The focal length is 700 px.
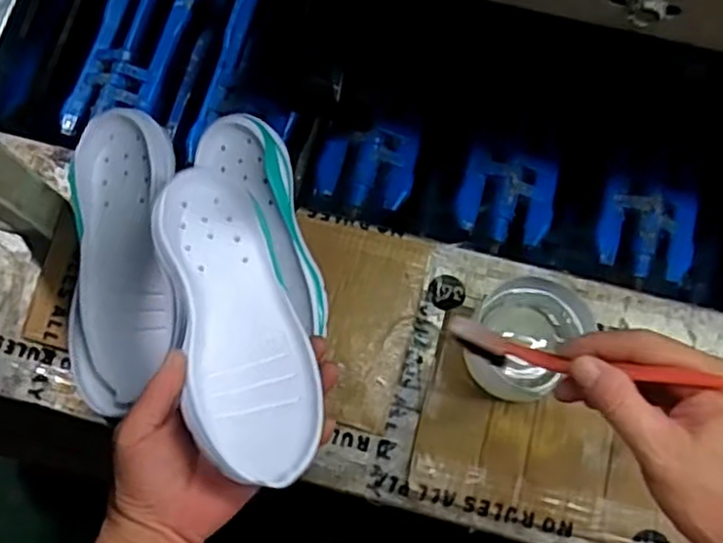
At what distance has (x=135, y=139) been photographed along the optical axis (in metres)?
0.59

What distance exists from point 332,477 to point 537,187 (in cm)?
33.8

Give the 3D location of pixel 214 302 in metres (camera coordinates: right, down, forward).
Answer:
(-0.103, 0.021, 0.487)

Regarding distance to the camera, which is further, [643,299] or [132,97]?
[132,97]

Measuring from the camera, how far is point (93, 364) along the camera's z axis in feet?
1.90

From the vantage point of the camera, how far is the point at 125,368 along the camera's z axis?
22.89 inches

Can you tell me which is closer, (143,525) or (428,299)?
(143,525)

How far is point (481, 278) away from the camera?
24.94 inches

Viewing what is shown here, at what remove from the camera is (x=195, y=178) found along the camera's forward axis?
20.81 inches

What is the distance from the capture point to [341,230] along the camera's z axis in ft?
2.10

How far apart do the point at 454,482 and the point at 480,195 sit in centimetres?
28.0

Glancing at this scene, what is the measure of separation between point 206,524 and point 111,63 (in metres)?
0.51

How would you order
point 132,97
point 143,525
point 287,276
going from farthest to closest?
point 132,97 → point 287,276 → point 143,525

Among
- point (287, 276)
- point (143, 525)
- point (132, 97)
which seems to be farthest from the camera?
point (132, 97)

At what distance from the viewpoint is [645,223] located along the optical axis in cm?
67.3

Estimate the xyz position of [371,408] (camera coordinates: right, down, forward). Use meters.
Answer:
(0.008, 0.117, 0.596)

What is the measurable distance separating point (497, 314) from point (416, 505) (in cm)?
17.5

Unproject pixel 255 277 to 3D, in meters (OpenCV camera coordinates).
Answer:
(-0.077, 0.005, 0.503)

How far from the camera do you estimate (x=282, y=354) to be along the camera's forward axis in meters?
0.48

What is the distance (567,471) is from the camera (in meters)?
0.58

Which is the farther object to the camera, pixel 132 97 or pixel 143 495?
pixel 132 97

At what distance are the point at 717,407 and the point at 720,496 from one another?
4.0cm

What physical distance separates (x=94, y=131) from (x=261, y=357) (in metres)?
0.26
